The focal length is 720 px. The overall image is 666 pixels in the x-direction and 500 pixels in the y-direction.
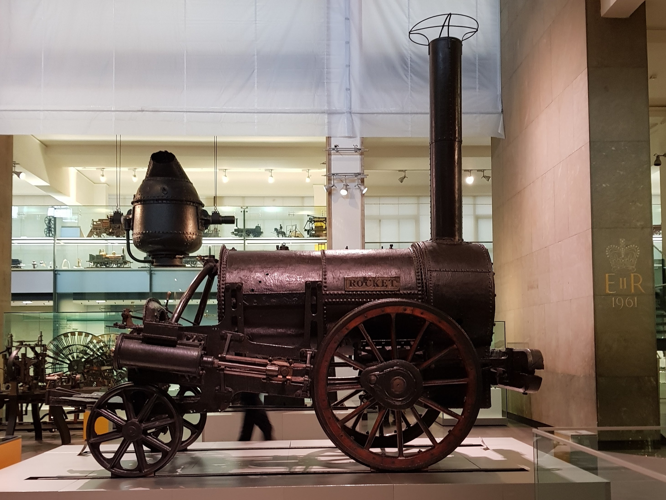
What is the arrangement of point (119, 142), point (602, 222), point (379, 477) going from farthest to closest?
1. point (119, 142)
2. point (602, 222)
3. point (379, 477)

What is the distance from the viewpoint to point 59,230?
12.4 meters

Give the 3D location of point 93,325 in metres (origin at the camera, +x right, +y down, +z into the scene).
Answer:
(-3.76, 1.18, 11.25)

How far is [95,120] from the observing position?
1125cm

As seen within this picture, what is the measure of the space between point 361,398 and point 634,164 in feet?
14.3

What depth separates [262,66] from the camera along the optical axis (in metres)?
11.5

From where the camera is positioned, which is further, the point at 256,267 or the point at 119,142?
the point at 119,142

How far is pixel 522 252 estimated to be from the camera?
10.6 metres

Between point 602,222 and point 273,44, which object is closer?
point 602,222

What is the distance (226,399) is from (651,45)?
788 cm

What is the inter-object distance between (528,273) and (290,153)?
19.2 ft

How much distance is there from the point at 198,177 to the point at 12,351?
7.01m

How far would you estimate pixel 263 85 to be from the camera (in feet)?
37.6

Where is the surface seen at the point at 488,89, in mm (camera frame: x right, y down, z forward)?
(2511, -2580, 11565)

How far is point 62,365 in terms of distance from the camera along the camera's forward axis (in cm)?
1115

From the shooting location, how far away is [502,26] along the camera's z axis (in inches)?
455

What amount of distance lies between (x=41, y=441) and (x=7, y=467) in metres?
4.33

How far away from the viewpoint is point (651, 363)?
25.5ft

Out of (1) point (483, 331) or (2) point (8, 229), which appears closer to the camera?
(1) point (483, 331)

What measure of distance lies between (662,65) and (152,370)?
8948mm

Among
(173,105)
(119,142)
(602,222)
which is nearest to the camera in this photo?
(602,222)

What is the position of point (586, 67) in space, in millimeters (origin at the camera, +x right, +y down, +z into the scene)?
(2882, -2069, 8153)

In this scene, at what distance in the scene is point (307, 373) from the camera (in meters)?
5.54
